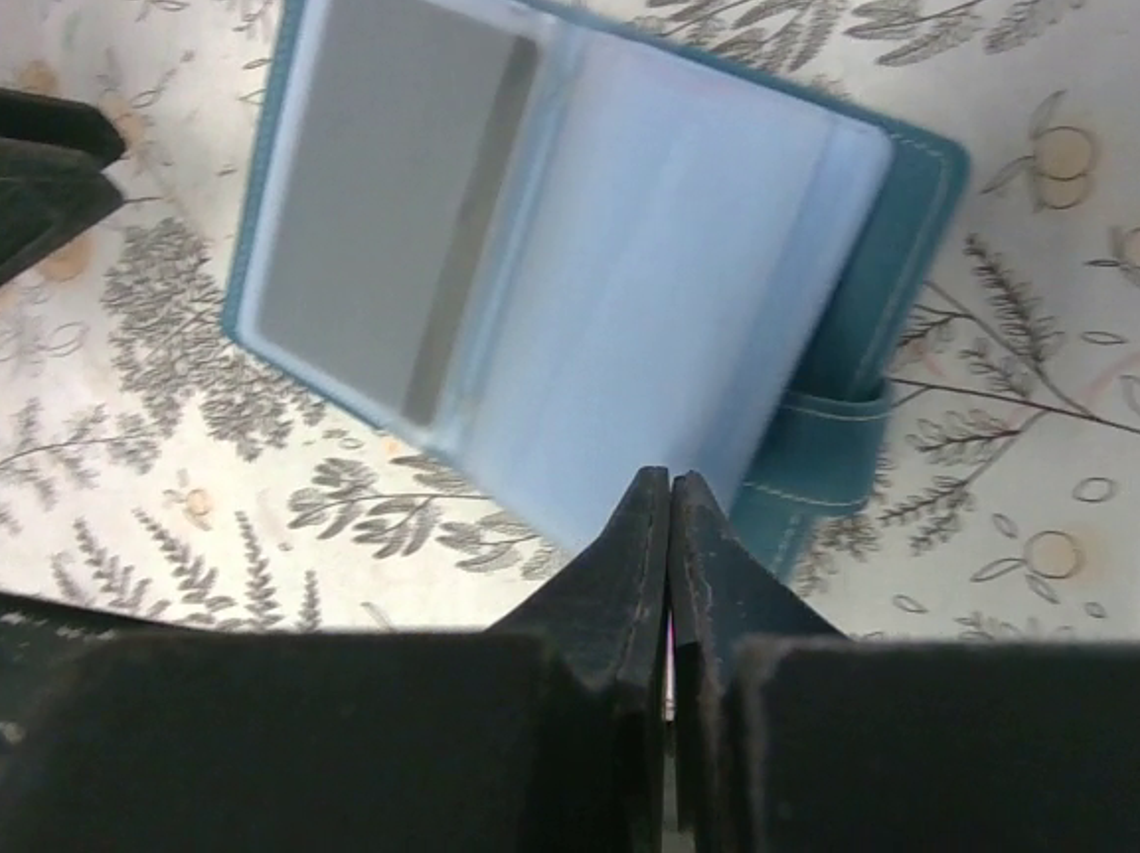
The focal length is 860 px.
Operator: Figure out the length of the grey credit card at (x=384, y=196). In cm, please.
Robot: around 8.4 cm
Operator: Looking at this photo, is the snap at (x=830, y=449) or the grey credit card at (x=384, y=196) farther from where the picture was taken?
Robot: the grey credit card
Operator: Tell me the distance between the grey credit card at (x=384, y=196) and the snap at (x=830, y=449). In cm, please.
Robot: around 10.9 cm
